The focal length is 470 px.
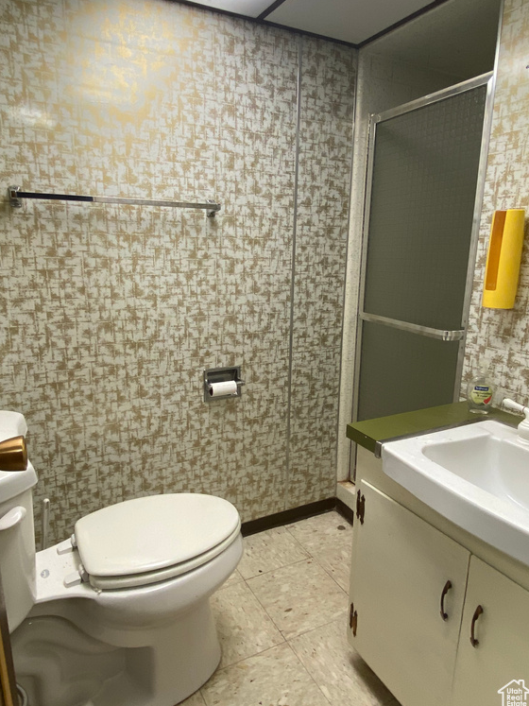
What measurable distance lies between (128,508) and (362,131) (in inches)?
67.8

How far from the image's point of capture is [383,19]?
5.53 feet

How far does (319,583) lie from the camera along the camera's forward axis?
6.07ft

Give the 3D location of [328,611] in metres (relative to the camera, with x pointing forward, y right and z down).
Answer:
(1.71, 0.23, 0.94)

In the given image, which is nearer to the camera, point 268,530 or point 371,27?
point 371,27

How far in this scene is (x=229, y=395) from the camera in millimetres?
1883

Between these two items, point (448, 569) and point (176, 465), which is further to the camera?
point (176, 465)

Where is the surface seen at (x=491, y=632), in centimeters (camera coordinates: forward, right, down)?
(97, 47, 58)

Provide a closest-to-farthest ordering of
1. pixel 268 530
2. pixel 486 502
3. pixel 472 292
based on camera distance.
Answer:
pixel 486 502, pixel 472 292, pixel 268 530

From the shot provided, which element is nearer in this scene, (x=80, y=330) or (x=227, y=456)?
(x=80, y=330)

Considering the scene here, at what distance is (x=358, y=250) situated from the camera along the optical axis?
2107 millimetres

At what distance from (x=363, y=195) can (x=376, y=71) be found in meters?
0.50

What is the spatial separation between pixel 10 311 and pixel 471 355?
1511 mm

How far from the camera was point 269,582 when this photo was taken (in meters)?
1.86

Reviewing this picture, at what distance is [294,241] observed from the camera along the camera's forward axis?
1.97m

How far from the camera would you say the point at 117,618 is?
1191 mm

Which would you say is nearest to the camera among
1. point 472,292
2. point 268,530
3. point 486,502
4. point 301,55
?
point 486,502

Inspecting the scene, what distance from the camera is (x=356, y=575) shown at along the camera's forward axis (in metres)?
1.39

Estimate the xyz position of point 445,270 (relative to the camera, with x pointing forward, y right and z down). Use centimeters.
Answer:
(169, 65, -29)

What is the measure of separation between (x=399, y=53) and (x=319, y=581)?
2.16 meters

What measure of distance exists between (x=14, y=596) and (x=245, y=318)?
3.94ft

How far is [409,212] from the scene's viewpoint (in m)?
1.85

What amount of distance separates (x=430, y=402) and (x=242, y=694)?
117 centimetres
